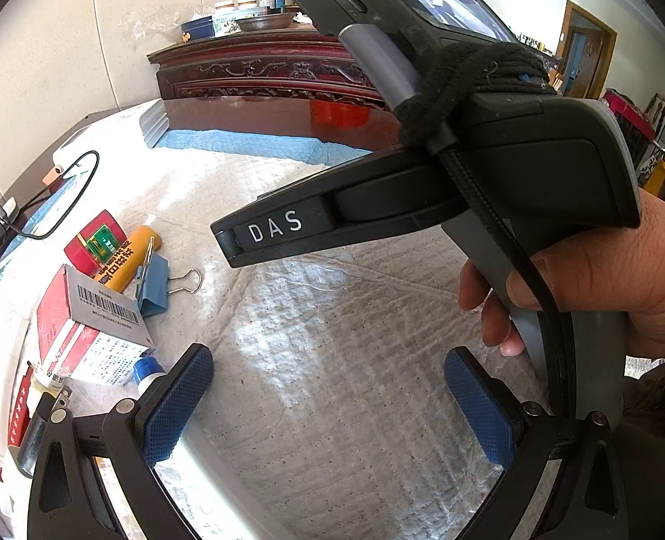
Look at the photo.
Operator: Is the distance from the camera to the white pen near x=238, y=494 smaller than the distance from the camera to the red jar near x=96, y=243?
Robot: Yes.
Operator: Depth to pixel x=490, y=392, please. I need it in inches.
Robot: Its depth is about 2.8 inches.
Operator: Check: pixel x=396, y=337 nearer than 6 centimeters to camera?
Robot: No.
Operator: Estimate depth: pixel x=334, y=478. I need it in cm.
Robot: That's 8.1 centimeters.
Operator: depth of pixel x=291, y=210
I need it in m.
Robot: Maybe 0.073 meters.
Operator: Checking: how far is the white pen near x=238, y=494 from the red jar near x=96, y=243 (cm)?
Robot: That's roughly 15.2 centimeters.
